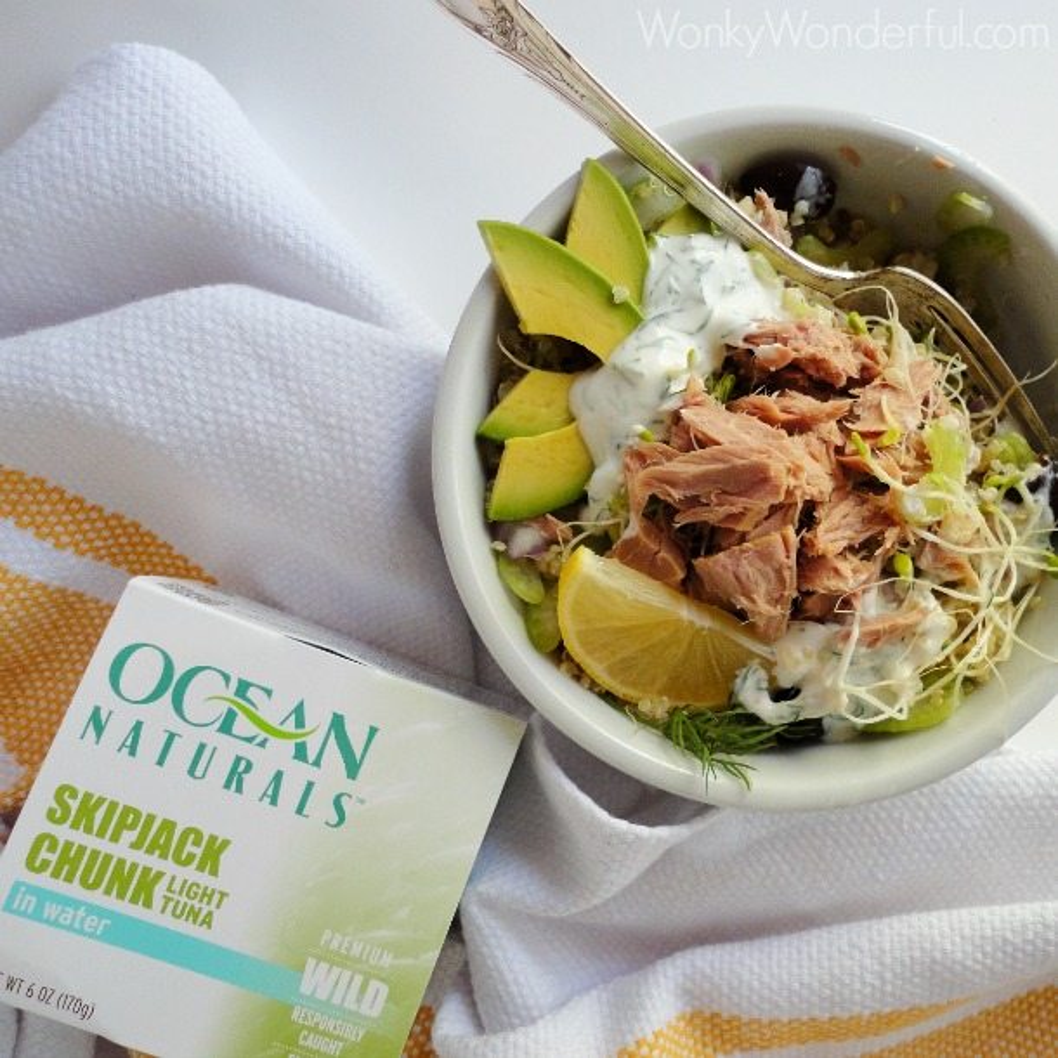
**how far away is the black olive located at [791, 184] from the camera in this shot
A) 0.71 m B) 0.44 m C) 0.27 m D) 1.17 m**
B) 0.44 m

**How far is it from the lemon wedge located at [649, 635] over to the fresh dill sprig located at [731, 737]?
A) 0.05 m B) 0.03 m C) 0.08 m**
B) 0.03 m

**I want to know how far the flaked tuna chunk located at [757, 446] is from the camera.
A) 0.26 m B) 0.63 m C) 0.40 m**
C) 0.40 m

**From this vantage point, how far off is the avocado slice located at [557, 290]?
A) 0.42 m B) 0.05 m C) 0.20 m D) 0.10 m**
A) 0.42 m

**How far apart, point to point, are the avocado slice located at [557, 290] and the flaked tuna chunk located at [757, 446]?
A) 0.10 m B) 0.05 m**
B) 0.05 m

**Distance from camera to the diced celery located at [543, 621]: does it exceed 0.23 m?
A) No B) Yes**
B) Yes

